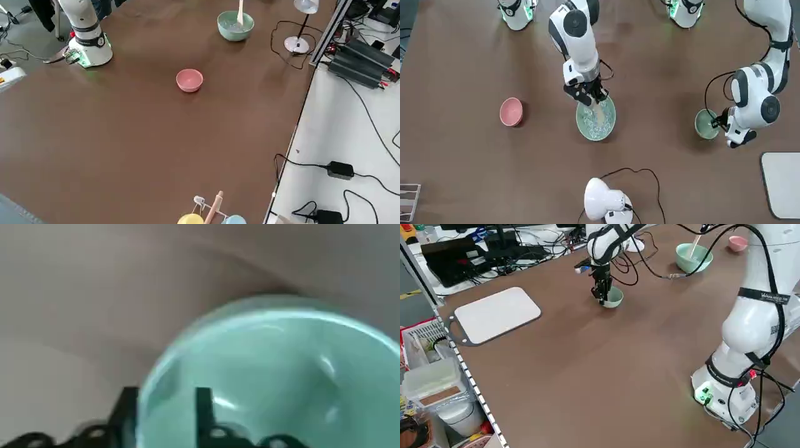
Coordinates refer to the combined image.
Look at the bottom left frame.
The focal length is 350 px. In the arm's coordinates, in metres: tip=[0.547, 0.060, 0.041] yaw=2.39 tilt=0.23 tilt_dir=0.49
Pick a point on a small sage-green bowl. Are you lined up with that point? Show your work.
Small sage-green bowl: pixel (307, 382)
Spot straight below the gripper: (171, 392)
Offset right in the image ≈ 0.070 m
Offset up in the image ≈ -0.004 m
Image right, in the arm's axes = (cos(yaw), sin(yaw)) = (cos(2.39), sin(2.39)) = (-0.731, 0.683)
Image up, in the arm's axes = (-sin(yaw), cos(yaw)) = (-0.683, -0.731)
Move = offset right · image right + offset up · image up = 0.070 · (-0.731, 0.683) + (-0.004) · (-0.683, -0.731) = (-0.048, 0.051) m
Goal = tip + move = (0.547, 0.060) + (-0.048, 0.051) = (0.499, 0.111) m
Length of the move = √((-0.048)² + 0.051²) = 0.070 m
Lined up (within 0.02 m)? 0.070 ≥ 0.02, so no
